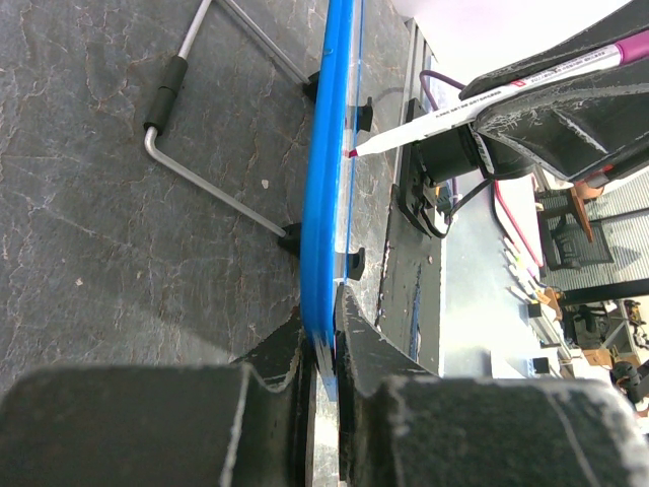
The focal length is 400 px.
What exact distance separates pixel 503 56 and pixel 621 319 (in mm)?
4803

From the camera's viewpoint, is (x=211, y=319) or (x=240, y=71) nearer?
(x=211, y=319)

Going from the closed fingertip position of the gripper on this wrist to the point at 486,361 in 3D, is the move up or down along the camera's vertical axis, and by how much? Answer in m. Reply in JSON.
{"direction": "down", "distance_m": 0.140}

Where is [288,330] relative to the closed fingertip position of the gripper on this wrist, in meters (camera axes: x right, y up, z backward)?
(-0.010, -0.005, 0.037)

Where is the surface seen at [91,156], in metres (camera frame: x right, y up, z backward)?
(-0.112, 0.041, -0.184)

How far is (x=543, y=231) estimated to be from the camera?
4.152 meters

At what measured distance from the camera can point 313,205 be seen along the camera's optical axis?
0.090m

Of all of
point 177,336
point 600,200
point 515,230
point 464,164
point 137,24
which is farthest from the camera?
point 600,200

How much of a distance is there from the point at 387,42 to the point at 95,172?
1.550 feet

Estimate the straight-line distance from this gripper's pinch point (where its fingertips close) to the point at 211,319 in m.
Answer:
0.093

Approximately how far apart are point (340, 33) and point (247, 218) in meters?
0.176

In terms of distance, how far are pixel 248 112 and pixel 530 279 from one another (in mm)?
757

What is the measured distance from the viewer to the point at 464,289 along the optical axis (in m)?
0.541

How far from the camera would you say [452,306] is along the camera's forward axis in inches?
19.32

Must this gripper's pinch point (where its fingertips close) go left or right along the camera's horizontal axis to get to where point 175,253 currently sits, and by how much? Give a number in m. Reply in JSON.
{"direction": "left", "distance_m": 0.078}

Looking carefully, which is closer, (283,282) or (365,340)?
(365,340)

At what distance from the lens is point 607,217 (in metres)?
4.103

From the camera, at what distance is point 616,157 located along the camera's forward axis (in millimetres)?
204

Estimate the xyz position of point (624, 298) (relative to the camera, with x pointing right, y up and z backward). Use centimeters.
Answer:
(306.0, -56.7, -410.3)

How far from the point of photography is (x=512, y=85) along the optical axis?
0.181 m

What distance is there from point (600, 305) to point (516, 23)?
15.683 feet

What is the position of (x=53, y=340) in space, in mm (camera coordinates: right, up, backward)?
(-109, -38, -155)

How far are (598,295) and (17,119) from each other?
480.7 cm

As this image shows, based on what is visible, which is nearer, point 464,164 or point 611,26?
point 611,26

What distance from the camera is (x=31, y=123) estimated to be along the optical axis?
167 mm

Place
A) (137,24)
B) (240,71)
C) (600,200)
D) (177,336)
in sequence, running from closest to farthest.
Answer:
(177,336) → (137,24) → (240,71) → (600,200)

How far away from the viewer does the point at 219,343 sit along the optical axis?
0.215m
